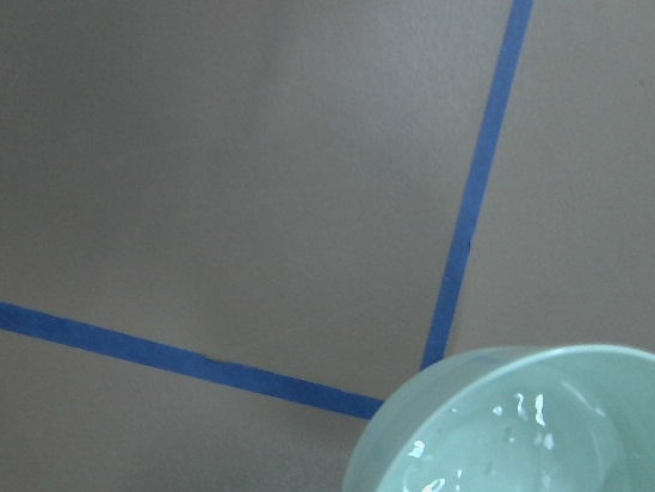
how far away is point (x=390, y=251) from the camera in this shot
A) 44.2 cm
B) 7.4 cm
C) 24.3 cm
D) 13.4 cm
C)

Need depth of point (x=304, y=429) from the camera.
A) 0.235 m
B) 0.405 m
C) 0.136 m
A)

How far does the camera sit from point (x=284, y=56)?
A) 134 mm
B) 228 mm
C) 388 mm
B)

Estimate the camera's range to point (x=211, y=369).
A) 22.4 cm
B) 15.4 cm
A)

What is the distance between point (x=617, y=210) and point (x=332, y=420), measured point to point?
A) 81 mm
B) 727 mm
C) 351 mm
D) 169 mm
D)

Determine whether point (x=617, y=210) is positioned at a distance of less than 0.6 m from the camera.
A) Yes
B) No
A)

